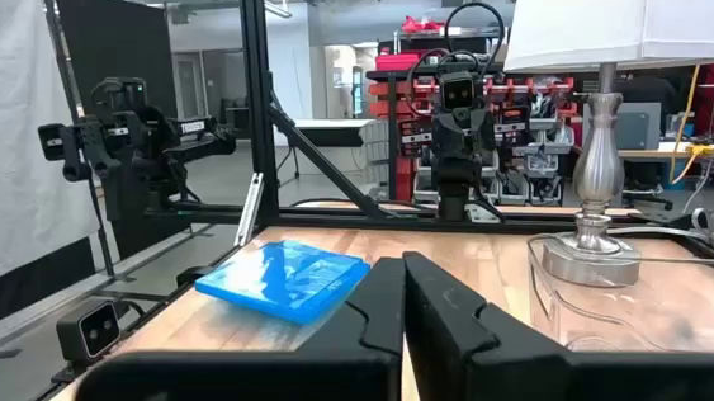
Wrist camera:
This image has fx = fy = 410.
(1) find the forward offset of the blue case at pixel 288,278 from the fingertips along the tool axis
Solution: Approx. 341 mm
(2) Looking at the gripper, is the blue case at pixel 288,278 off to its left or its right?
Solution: Left
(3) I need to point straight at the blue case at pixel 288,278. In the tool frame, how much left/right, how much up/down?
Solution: 101 mm to the left, then 215 mm down
